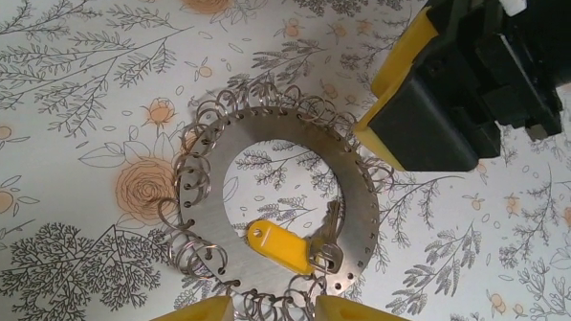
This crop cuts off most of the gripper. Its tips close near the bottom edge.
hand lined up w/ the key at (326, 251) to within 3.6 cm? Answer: No
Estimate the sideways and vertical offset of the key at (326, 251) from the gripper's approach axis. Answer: Right by 0.036 m, then down by 0.079 m
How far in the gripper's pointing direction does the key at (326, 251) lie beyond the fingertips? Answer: 0.129 m
